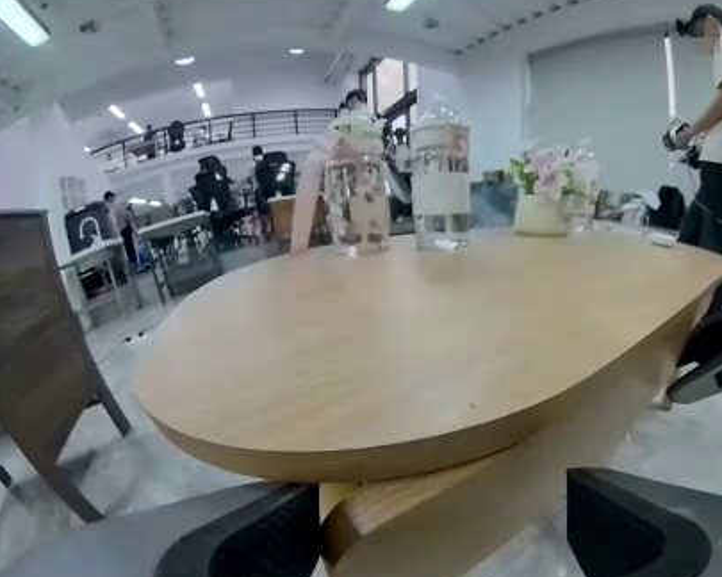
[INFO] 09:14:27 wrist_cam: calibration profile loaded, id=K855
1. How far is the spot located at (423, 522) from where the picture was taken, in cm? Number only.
6.2
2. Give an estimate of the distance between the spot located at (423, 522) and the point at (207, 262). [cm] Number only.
354.3
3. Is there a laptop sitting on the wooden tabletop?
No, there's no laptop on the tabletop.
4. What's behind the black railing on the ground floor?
The black railing is on the upper level, not the ground floor, and there are people and chairs behind it.
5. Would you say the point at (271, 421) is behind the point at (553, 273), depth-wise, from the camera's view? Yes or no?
No.
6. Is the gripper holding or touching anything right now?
No, the black jaws are open with nothing held between them.
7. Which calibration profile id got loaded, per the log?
K855
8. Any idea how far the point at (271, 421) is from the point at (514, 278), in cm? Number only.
18.8
